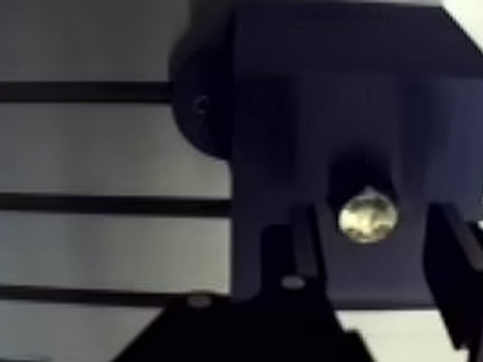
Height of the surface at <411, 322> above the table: 0 millimetres.
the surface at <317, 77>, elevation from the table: 70 millimetres.
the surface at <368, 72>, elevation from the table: 69 millimetres.
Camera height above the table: 233 millimetres.
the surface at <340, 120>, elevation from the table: 72 millimetres.
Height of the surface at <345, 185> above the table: 76 millimetres.
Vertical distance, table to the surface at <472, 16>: 0 millimetres.
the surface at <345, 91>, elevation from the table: 71 millimetres.
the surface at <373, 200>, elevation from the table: 81 millimetres.
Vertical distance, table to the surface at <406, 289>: 78 millimetres.
